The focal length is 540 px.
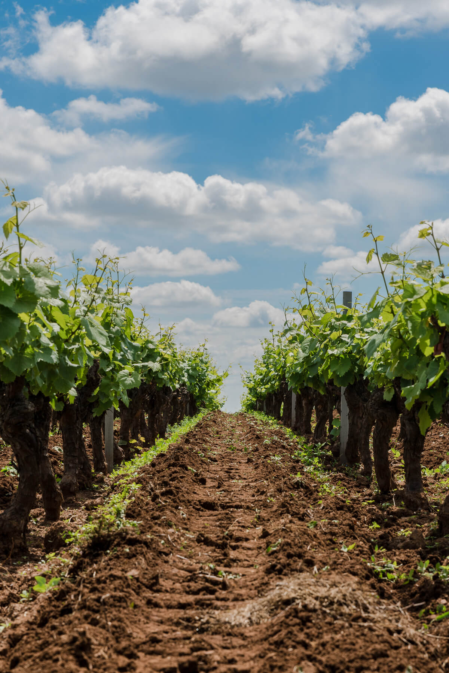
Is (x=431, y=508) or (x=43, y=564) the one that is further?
(x=431, y=508)

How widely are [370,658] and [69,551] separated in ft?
11.1

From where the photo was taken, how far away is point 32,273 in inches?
189

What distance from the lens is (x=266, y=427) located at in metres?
20.4

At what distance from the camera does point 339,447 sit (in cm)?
1086

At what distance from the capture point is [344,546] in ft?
16.6

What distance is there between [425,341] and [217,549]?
290 centimetres

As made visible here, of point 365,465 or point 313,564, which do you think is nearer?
point 313,564

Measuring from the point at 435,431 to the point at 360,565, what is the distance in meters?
10.8

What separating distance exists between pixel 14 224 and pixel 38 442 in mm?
2487

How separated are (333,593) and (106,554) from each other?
211 cm

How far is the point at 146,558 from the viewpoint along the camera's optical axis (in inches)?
184

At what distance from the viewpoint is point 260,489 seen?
8164 mm

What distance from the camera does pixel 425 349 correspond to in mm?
5207

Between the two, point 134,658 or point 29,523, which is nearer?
point 134,658

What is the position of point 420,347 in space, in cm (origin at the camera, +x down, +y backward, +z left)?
(11, -532, -194)

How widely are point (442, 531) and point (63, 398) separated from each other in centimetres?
540

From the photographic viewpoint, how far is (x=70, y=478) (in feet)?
26.7

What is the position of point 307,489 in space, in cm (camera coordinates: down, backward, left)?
(217, -765, -118)

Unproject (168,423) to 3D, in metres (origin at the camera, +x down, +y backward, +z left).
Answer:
(3.77, -23.25, 2.42)

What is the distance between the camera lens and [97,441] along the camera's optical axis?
10.1 m

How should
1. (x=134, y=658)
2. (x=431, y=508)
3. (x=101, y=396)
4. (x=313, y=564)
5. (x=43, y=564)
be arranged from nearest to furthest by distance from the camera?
(x=134, y=658)
(x=313, y=564)
(x=43, y=564)
(x=431, y=508)
(x=101, y=396)

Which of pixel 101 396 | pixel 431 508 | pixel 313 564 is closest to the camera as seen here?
pixel 313 564
